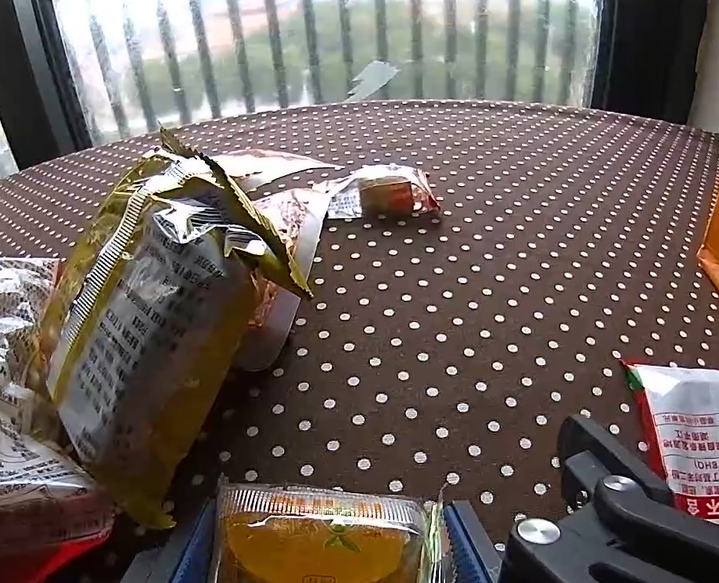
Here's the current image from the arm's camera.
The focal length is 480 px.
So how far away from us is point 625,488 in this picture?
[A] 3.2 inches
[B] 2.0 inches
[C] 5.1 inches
[A] 3.2 inches
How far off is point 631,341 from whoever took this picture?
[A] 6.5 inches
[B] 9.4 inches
[A] 6.5 inches
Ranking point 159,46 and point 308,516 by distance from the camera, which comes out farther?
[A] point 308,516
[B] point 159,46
[B] point 159,46
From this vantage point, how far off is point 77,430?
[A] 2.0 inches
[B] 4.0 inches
[B] 4.0 inches
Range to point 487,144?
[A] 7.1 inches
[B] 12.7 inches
[B] 12.7 inches
